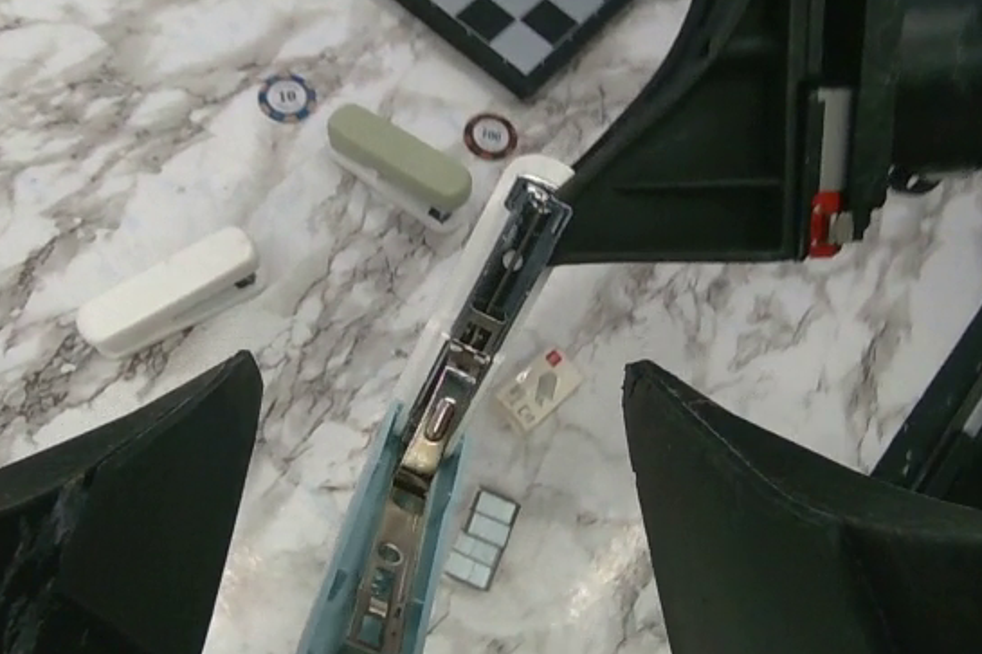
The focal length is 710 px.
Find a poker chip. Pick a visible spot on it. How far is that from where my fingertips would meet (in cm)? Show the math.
Where the fingertips would meet: pixel (439, 376), depth ~ 14.9 cm
Poker chip: pixel (491, 136), depth ~ 51.6 cm
Ahead = object depth - fingertip depth = 51.6 - 14.9 = 36.7 cm
Right of the fingertips ~ 2.2 cm
Down from the fingertips ~ -12.9 cm
Total distance = sqrt(ahead**2 + right**2 + down**2) = sqrt(36.7**2 + 2.2**2 + (-12.9)**2) = 39.0 cm
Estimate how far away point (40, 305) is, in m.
0.416
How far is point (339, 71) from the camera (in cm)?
51.5
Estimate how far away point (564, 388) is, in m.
0.439
